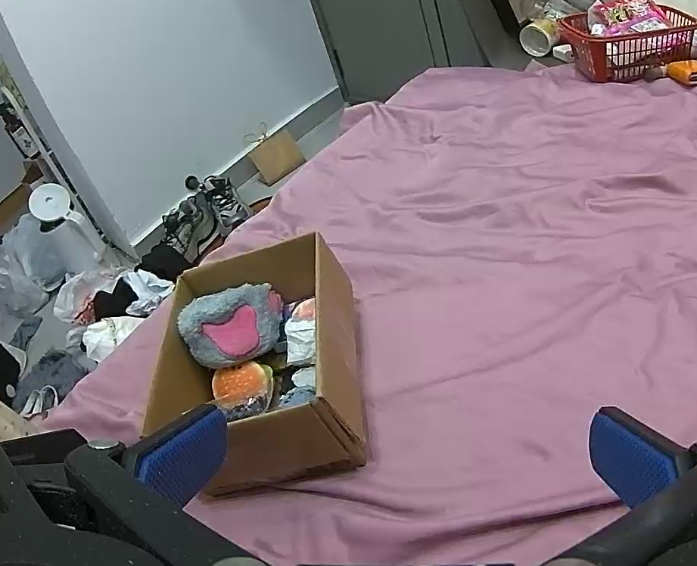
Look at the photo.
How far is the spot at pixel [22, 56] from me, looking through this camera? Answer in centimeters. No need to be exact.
115 centimeters
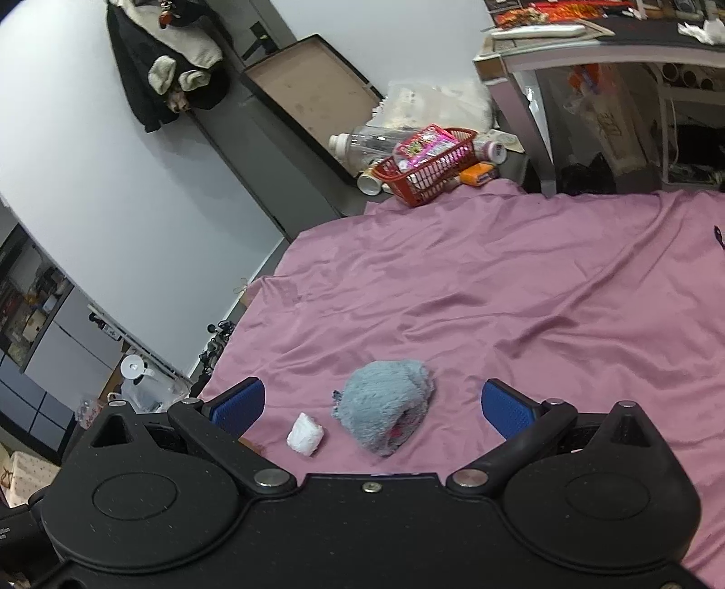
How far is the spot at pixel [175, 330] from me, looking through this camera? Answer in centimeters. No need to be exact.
132 centimeters
